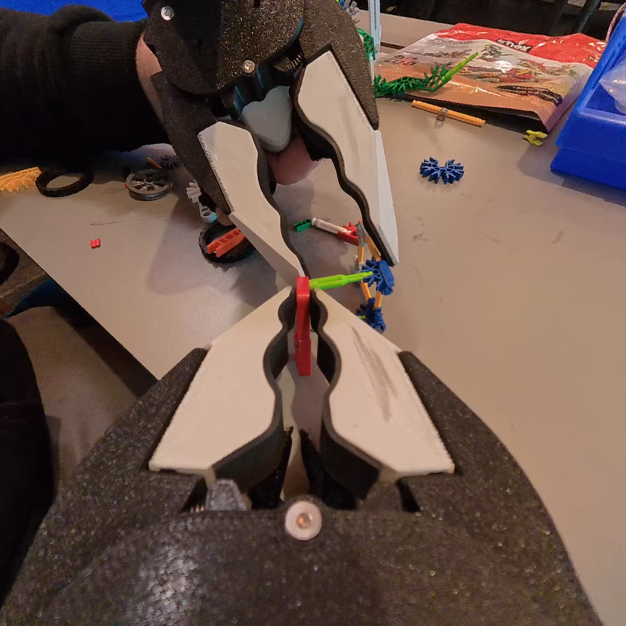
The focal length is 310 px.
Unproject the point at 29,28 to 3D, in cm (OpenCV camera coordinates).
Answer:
(-21.3, -21.3, 23.5)

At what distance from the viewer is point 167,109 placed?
153 mm

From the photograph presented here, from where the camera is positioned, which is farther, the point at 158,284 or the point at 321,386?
the point at 158,284

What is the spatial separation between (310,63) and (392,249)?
94mm

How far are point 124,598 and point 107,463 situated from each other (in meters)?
0.03

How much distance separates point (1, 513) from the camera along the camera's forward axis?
0.19m

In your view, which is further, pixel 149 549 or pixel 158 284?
pixel 158 284

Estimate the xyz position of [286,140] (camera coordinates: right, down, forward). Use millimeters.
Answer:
(-16, -102, 187)

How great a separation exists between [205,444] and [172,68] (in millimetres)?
168

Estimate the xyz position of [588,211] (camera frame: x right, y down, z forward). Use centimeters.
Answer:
(22.2, -8.1, 25.7)

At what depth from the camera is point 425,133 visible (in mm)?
340

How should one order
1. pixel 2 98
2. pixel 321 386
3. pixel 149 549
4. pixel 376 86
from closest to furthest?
1. pixel 149 549
2. pixel 321 386
3. pixel 2 98
4. pixel 376 86

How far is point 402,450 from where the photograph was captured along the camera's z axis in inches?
2.61

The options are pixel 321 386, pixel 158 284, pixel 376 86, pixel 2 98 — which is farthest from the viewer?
pixel 376 86

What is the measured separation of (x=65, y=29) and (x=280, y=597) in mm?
358

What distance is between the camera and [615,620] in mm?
111

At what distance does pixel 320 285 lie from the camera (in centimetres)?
15.6

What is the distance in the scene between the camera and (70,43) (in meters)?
0.23

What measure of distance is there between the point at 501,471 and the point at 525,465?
0.351ft

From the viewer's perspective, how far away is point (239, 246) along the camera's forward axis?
0.23 m

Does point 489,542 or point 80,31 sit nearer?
point 489,542

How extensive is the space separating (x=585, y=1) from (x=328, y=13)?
157.5 cm

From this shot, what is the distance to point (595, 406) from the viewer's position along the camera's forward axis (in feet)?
0.52
